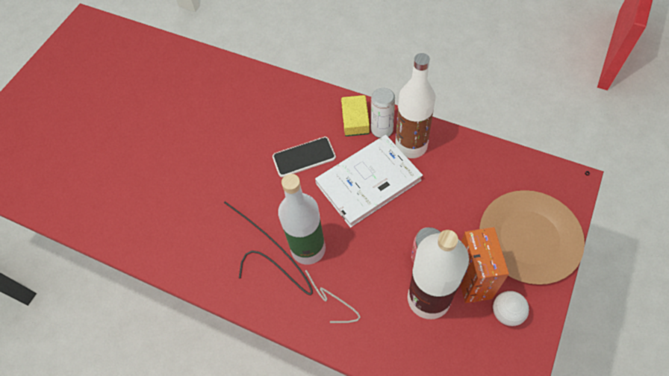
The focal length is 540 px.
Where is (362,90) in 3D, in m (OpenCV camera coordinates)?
(0.118, -0.411, 2.290)

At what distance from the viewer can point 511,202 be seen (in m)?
1.20

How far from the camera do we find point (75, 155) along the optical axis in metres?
1.34

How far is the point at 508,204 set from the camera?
120.2cm

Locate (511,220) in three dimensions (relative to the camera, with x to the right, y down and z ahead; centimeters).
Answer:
(38.8, 7.1, 119.0)

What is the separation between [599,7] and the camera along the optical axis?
2.44 metres

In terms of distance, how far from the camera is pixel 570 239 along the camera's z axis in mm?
1155

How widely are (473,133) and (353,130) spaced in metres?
0.29

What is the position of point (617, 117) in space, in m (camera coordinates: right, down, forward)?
(1.120, -0.280, 2.154)

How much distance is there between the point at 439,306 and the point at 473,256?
0.12 metres

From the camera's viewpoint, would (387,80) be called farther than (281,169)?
Yes

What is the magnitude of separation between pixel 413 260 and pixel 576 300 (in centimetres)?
95.7

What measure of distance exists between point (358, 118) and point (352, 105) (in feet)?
0.14

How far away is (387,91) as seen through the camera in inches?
47.86

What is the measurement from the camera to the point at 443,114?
2209mm

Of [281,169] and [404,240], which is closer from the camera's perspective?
[404,240]

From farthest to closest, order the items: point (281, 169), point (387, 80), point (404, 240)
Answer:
1. point (387, 80)
2. point (281, 169)
3. point (404, 240)

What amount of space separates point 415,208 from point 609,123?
1.32 meters

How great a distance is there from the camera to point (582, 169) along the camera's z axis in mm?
1244

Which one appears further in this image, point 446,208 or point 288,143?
point 288,143

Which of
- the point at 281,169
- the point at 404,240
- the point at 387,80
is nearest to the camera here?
the point at 404,240

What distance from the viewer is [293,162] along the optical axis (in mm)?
1289

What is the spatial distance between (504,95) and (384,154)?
3.848 feet
